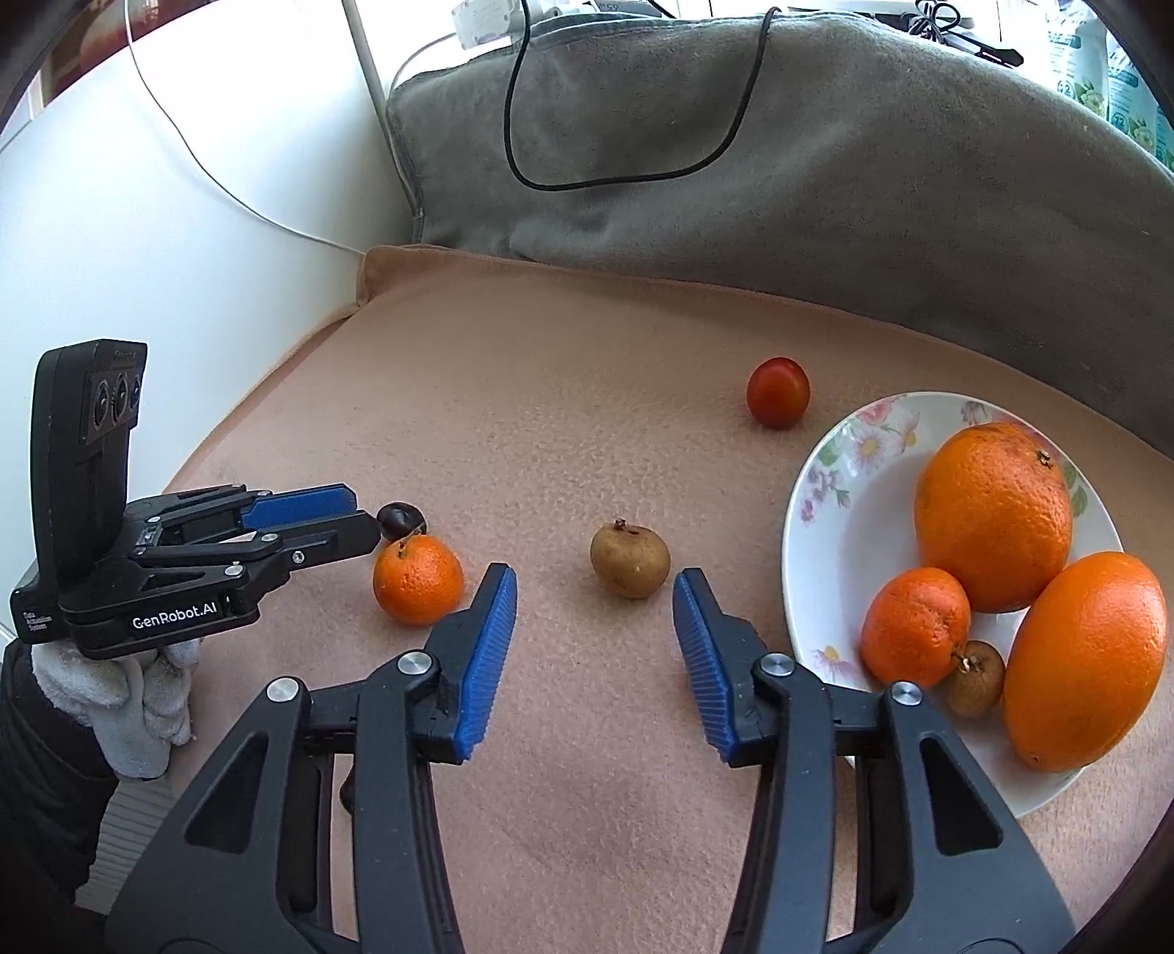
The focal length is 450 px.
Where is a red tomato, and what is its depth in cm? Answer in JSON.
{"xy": [776, 389], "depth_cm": 19.0}
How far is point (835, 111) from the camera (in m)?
0.14
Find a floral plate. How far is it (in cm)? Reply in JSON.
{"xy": [850, 511], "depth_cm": 15.0}
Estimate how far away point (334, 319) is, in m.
0.37
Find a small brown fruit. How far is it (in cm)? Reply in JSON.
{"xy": [629, 558], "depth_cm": 15.2}
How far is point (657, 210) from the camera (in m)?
0.24
